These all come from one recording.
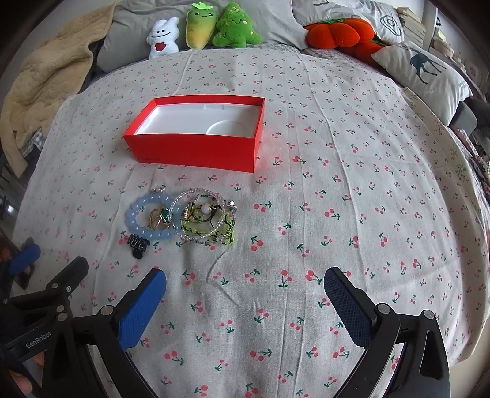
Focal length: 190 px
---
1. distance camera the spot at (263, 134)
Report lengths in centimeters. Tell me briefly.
Around 26.3 cm.
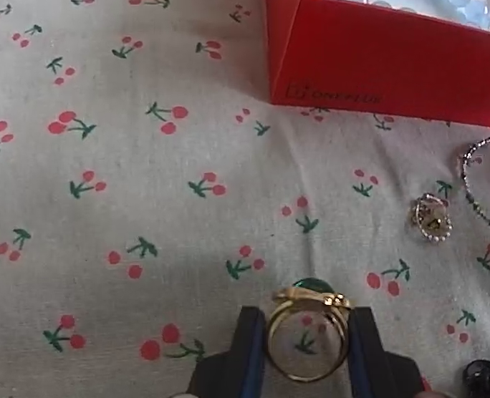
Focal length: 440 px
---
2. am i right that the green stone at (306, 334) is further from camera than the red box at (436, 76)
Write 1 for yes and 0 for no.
0
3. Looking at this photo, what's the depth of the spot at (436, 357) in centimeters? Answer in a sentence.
Its depth is about 13.0 cm.
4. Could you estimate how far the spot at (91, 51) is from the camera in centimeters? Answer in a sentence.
Its depth is about 16.8 cm.
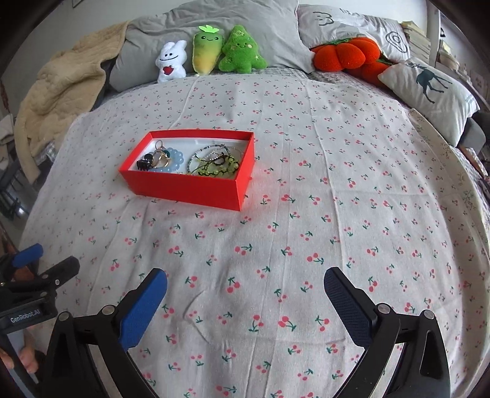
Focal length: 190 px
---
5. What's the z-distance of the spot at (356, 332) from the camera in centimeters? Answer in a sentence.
That's 6.1 cm.
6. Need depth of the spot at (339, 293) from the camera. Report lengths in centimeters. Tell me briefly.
Roughly 8.3 cm.
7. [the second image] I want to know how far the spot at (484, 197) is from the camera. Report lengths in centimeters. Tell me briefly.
Around 16.4 cm.
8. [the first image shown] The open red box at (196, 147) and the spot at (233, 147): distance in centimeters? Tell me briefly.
Best guess: 4.5 cm.
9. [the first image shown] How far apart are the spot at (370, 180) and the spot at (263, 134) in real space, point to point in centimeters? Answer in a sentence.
My estimate is 17.2 cm.
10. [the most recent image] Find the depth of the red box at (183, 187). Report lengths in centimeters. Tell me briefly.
Around 21.8 cm.
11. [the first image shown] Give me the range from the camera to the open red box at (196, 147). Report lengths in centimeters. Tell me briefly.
Roughly 20.3 cm from the viewpoint.
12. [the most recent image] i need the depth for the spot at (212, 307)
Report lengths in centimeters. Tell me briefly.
Estimated at 16.7 cm.
